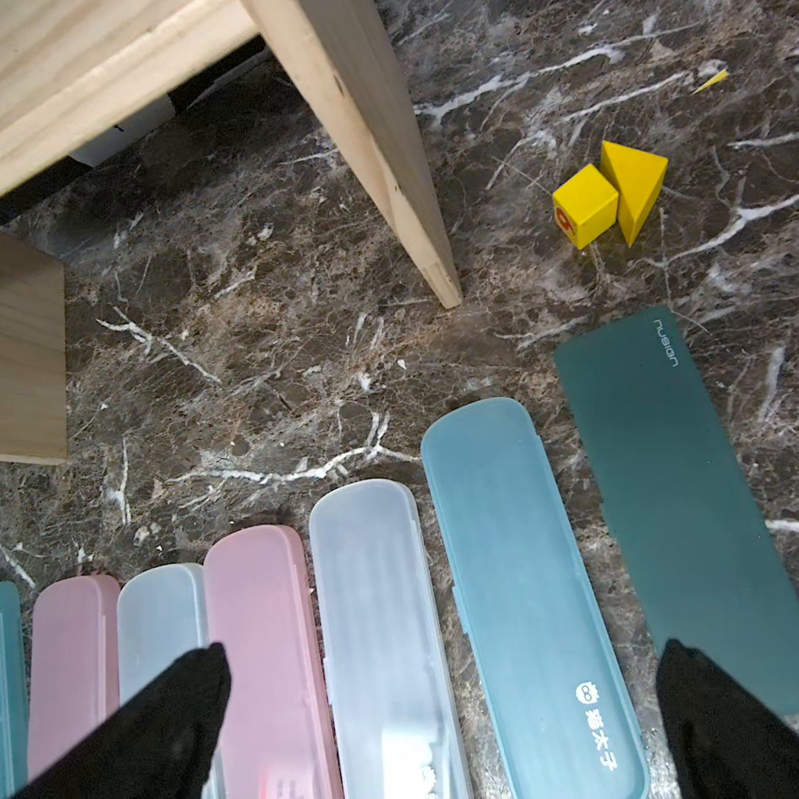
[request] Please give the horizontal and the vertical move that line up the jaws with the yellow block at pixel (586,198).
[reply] 3.6 inches right and 2.9 inches up.
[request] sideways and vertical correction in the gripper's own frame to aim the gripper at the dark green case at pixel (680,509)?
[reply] The gripper should go 5.0 inches right and 2.4 inches down.
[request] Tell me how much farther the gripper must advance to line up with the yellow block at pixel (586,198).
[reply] Still 9.4 inches.
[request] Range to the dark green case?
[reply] Roughly 9.3 inches.
